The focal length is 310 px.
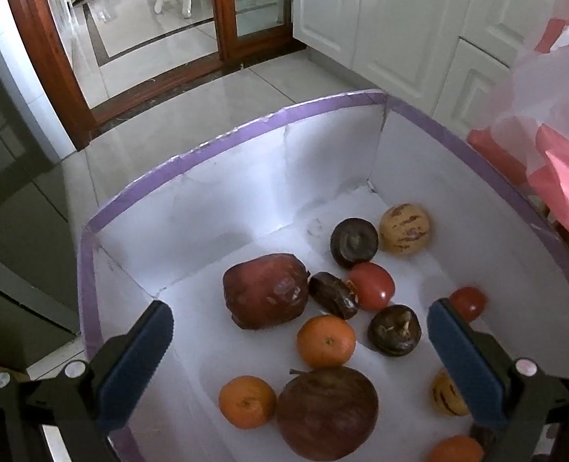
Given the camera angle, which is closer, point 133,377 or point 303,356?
point 133,377

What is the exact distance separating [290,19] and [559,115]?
1519 millimetres

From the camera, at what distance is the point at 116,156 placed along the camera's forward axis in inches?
39.00

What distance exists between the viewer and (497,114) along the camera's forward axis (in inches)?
5.69

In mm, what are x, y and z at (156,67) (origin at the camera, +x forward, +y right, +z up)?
(1286, -647, 799)

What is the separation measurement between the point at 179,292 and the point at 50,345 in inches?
25.46

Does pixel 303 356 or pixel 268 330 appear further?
pixel 268 330

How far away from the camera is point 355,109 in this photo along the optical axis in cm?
21.9

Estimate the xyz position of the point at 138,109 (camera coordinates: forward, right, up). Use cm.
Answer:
(113.2, -62.4, 50.3)

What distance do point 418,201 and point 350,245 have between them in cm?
7.4

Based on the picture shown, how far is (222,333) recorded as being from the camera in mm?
239

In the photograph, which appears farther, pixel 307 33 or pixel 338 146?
pixel 307 33

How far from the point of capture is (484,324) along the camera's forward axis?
231 millimetres

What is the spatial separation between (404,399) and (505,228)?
0.15 meters

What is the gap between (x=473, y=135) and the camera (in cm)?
17.7

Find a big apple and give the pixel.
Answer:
(326, 412)

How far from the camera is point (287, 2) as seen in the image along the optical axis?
46.64 inches

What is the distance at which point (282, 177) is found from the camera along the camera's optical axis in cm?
24.6
